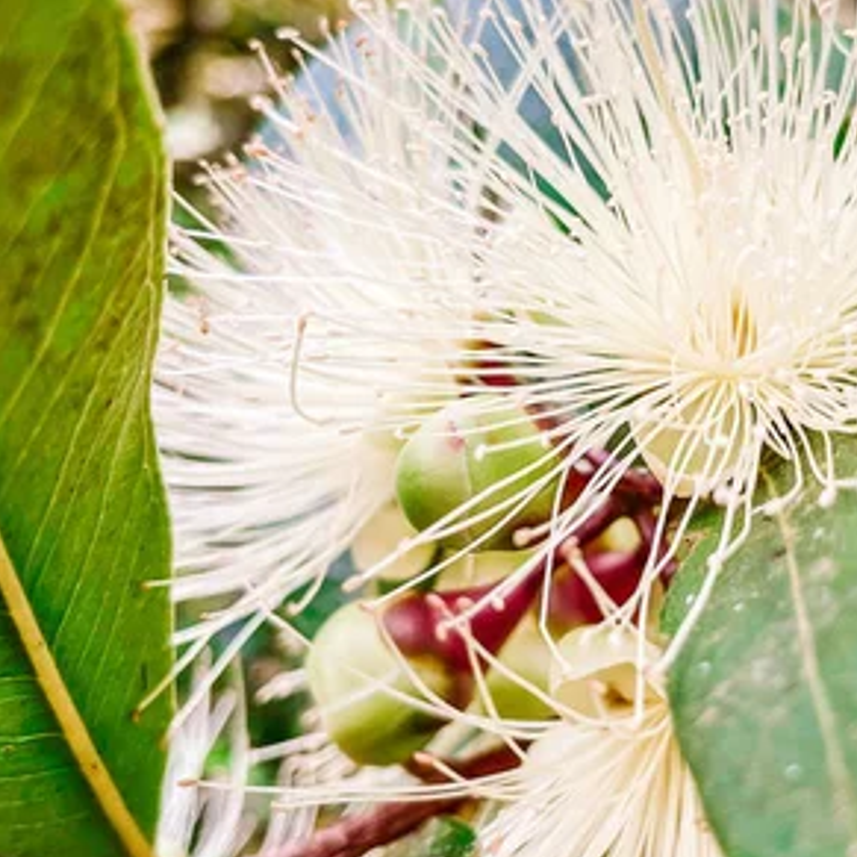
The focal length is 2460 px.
The depth at the flower cluster at pixel column 634, row 393 is 250 mm.
The camera is separated from the cluster of buds at pixel column 484, row 596 by 247 mm.
Relative to the camera, the point at column 690, row 145 sits at a depth of 248 mm.
The Euclidean distance from the cluster of buds at pixel column 484, row 596 to the point at column 690, row 145 measures 50 mm.
The point at column 493, row 481 is at a depth of 240 mm.
Straight-line distance, the point at column 434, row 334 to the flower cluster at pixel column 634, row 393: 21 mm.
